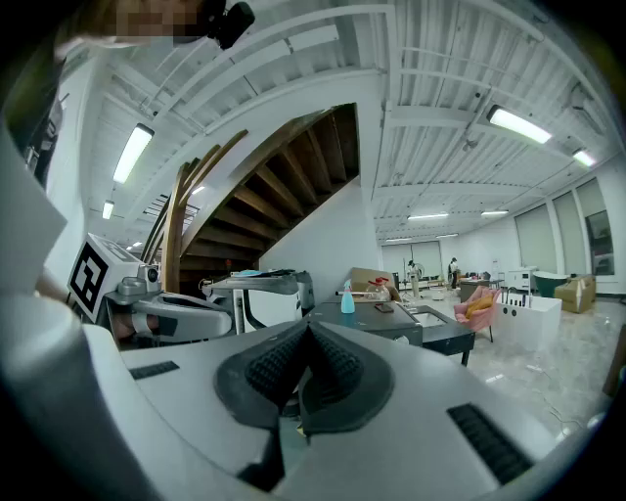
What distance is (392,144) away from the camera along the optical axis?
5.150ft

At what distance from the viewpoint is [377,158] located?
1.57m

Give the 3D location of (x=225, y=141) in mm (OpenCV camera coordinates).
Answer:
(-858, -1057, 1135)

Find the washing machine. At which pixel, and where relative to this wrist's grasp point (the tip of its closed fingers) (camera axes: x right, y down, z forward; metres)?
(382, 319), offset (0.371, 0.315, 0.569)

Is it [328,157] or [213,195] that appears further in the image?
[328,157]

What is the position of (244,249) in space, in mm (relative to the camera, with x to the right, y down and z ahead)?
(-1064, 9, 2165)

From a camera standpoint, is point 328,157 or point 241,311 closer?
point 241,311

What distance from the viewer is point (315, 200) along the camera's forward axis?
208.4 cm

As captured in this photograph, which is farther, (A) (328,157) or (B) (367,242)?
(B) (367,242)

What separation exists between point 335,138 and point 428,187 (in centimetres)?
245.0

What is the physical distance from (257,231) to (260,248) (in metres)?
0.48

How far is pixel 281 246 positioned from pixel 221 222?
40.35 inches

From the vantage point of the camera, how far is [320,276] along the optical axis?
2169 mm

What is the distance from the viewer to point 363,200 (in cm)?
217.7

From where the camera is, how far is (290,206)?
1886 millimetres

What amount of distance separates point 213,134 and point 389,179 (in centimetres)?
274.7

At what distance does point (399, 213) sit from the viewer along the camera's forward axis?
403.9 cm

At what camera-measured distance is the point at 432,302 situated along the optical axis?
410.0 cm
